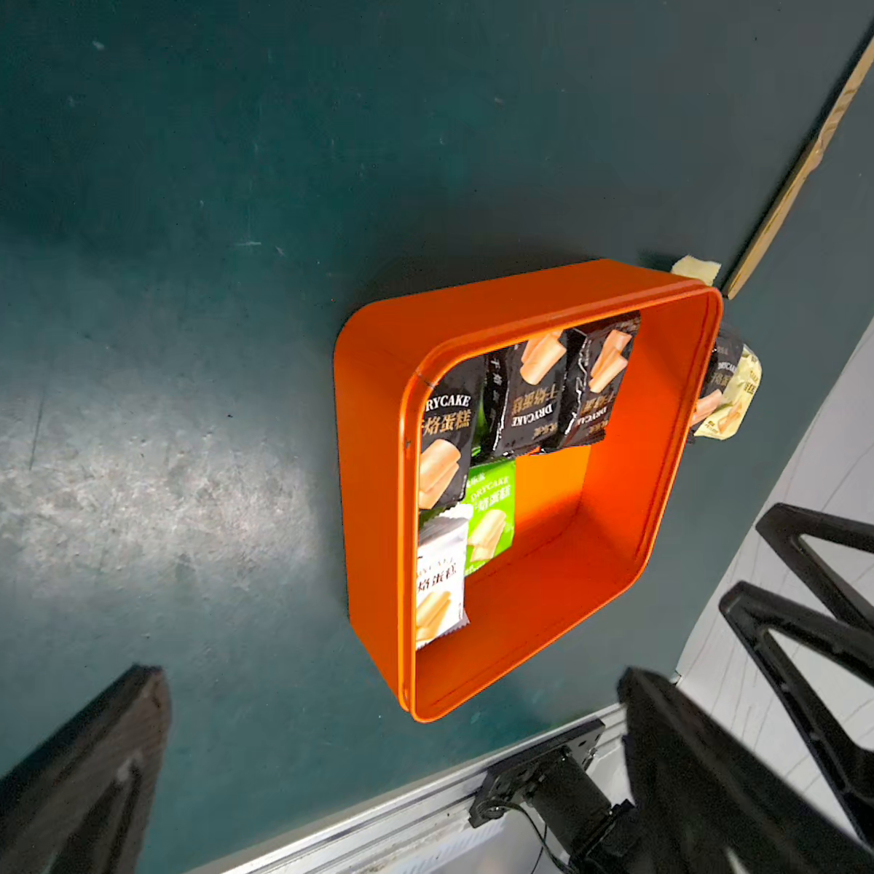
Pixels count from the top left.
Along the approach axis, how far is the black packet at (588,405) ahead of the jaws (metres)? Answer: 0.164 metres
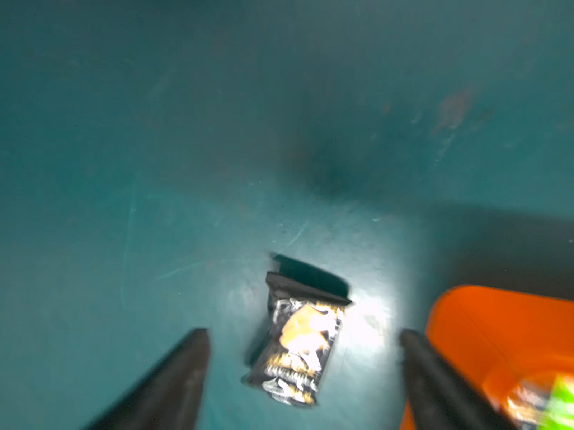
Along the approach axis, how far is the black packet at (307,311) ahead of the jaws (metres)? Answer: 0.035 metres
